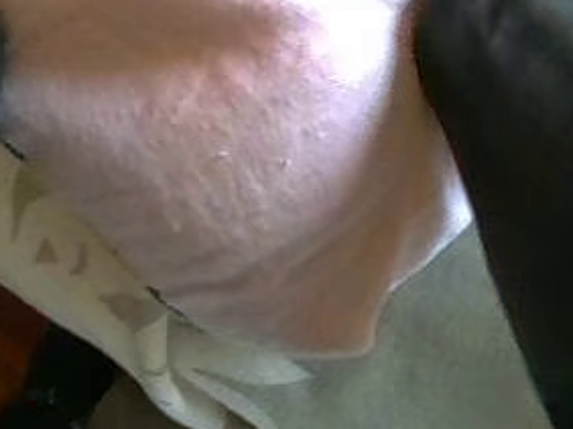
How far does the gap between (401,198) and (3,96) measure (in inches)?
2.00

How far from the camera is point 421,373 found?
0.407 ft

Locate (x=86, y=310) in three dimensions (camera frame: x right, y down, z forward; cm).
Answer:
(-3.3, 1.6, 13.4)

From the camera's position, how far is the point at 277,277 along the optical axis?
0.104m

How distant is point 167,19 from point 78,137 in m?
0.018

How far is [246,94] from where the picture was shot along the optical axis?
9.2cm

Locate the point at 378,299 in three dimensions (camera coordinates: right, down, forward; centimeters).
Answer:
(1.2, 1.1, 11.0)

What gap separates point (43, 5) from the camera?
89mm

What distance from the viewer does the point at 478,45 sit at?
0.090 metres

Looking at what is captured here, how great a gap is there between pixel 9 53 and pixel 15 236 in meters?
0.041

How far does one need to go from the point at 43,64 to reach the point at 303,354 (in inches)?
2.12

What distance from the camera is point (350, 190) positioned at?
0.101m

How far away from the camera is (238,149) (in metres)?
0.094

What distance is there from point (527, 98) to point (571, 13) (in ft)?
0.040

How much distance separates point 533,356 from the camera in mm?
84

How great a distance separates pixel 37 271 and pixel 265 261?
47 millimetres

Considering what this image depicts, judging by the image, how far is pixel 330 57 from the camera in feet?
0.307

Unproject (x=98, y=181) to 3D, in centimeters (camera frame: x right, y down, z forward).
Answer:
(-2.3, -0.4, 9.7)
